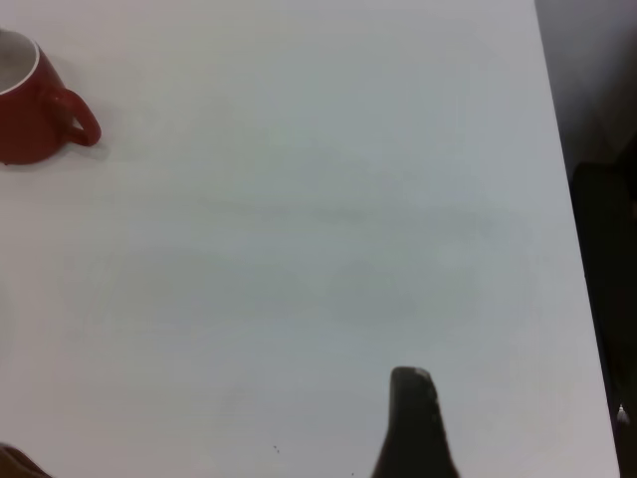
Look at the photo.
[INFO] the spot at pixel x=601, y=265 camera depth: 67 cm.
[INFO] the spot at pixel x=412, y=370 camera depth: 47 cm.
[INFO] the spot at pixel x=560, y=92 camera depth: 99 cm.
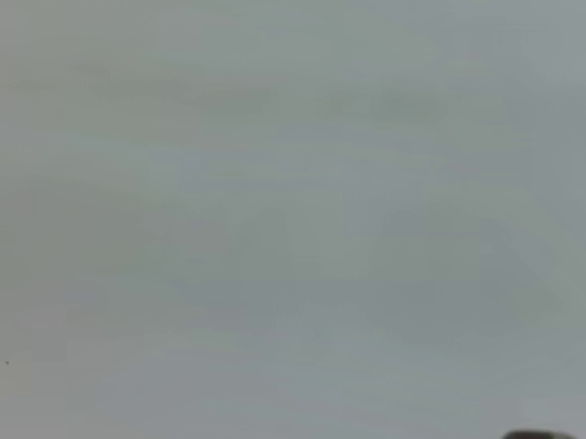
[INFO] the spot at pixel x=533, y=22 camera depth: 55 cm.
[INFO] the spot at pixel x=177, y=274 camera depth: 50 cm.
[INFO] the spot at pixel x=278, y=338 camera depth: 49 cm.
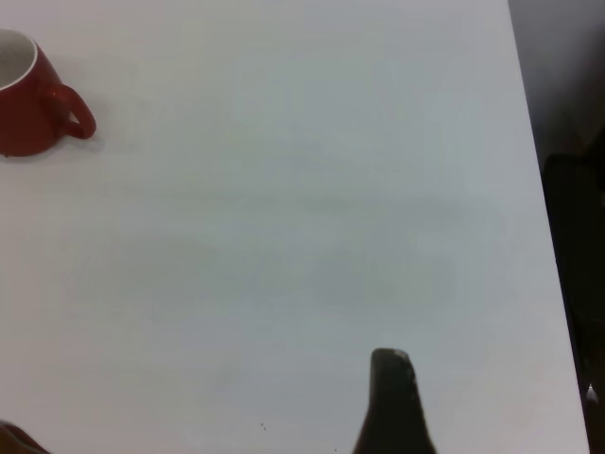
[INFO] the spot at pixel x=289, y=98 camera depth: 60 cm.
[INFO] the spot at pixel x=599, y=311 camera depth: 64 cm.
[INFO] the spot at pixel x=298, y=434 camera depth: 44 cm.
